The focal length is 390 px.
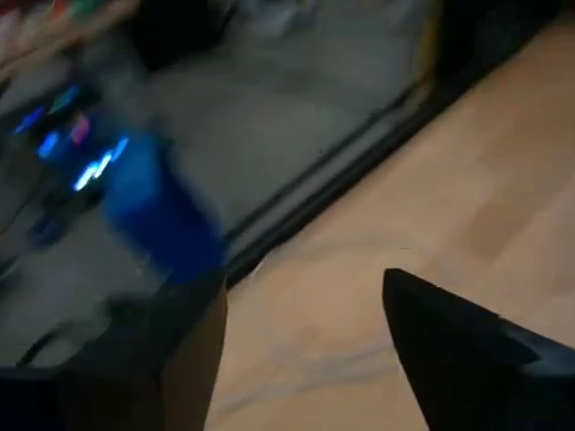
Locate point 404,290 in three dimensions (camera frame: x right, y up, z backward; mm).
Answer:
(27, -18, -93)

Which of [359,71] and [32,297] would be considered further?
[359,71]

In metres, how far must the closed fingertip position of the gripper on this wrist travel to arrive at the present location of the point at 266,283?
0.296

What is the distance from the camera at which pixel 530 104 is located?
1.558 feet

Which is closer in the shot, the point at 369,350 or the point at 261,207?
the point at 369,350

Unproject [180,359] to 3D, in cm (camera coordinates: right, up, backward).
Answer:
(-1.9, -2.5, -6.6)

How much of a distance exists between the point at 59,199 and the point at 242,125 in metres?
1.206

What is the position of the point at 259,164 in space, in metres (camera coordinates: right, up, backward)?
(-0.143, 0.251, -1.922)

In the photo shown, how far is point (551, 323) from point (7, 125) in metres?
2.795

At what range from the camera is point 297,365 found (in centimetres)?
33.1

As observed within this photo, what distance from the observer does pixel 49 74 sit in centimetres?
228.5

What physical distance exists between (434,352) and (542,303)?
11.46 inches

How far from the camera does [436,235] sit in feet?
1.261

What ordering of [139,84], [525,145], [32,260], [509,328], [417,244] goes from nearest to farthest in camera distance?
[509,328]
[417,244]
[525,145]
[32,260]
[139,84]

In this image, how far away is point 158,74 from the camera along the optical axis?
304.1 centimetres

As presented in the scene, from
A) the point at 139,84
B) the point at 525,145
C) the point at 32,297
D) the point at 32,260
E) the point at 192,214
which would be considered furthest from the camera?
the point at 139,84

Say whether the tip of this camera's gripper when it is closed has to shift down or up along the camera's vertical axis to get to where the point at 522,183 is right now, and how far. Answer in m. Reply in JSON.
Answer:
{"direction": "up", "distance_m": 0.052}

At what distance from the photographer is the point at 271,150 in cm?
197.6

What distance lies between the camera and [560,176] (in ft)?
1.285

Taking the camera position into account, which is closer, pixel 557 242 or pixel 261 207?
pixel 557 242

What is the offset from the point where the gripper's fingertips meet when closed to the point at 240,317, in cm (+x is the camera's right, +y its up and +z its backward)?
(-5.1, -8.1, -27.0)

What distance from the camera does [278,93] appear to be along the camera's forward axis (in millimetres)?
2344

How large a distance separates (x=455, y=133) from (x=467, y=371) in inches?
17.97

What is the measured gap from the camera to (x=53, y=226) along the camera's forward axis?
7.220 feet

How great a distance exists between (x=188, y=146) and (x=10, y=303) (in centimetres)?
124.4

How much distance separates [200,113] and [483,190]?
7.487ft

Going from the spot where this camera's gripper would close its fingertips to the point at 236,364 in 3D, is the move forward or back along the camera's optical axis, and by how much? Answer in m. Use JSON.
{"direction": "forward", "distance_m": 0.237}
